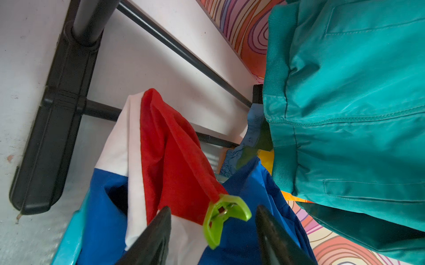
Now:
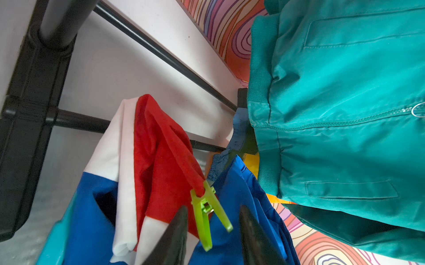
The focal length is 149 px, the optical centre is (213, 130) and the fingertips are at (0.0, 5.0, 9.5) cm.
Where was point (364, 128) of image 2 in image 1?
[393, 124]
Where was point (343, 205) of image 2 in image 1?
[366, 206]
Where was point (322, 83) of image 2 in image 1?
[345, 73]
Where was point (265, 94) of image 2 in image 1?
[281, 87]
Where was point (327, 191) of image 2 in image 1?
[348, 190]
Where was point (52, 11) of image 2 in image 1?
[83, 9]
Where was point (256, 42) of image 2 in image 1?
[273, 32]
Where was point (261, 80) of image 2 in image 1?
[278, 73]
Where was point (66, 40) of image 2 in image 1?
[94, 35]
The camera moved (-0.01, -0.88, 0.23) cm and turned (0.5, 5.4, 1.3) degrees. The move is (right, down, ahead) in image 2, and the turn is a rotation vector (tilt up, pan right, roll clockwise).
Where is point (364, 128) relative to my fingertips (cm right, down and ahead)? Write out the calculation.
In image 1: (393, 124)
Lens distortion: small
Corrected for the turn = (393, 124) rotated by (-0.5, -5.4, -1.3) degrees = (362, 122)
Shift in y = 122 − 128 = -6 px, too small to triangulate
Depth ≈ 22.6 cm
Right of the camera = (x − centre x) × depth ÷ focal length = (364 − 213) × 22.6 ÷ 149 = 22.9 cm
Down from the camera = (y − centre y) × depth ÷ focal length = (128 − 130) × 22.6 ÷ 149 = -0.3 cm
From the fingertips = (right, down, depth) − fingertips = (22.9, -0.3, 22.6) − (0.0, 5.0, 9.5) = (22.9, -5.3, 13.1) cm
Between the fingers? no
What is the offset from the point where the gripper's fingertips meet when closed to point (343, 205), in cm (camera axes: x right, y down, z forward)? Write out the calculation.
In image 1: (366, 206)
Lens distortion: small
Corrected for the turn = (366, 206) rotated by (-0.5, -5.4, -1.3) degrees = (342, 198)
Shift in y = 198 − 205 = -7 px, too small to triangulate
Depth ≈ 22.4 cm
Right of the camera ≈ 19.7 cm
Down from the camera ≈ 10.6 cm
From the fingertips = (right, down, depth) − fingertips = (19.7, 10.6, 22.4) − (0.0, 5.0, 9.5) = (19.7, 5.6, 12.9) cm
Between the fingers? no
